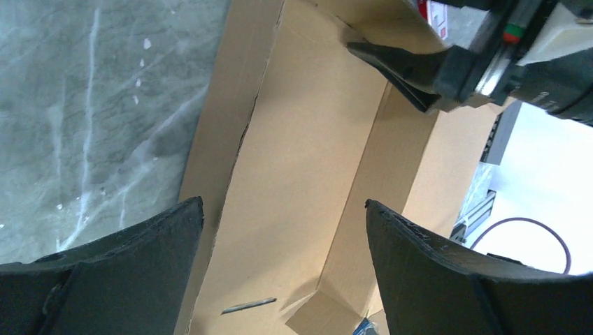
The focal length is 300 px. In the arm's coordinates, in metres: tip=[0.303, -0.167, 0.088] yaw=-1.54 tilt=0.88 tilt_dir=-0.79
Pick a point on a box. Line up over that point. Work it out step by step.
Box: pixel (314, 142)
Where the gripper would land: (211, 167)
Gap right in the image ≈ 0.093 m
Gap up in the image ≈ 0.003 m
Image right, in the arm's axes = (cos(yaw), sin(yaw)) = (cos(-1.54), sin(-1.54)) = (0.031, -1.000)
Image up, in the arm's axes = (-sin(yaw), cos(yaw)) = (1.000, 0.031)
Move = gap right · image right + gap up · image up = 0.093 · (0.031, -1.000) + 0.003 · (1.000, 0.031) = (0.006, -0.093) m
Goal = tip + move = (0.303, -0.167) + (0.006, -0.093) = (0.309, -0.260) m
Length of the move = √(0.006² + (-0.093)²) = 0.093 m
Lined up before the move (within 0.02 m)? 0.093 ≥ 0.02, so no
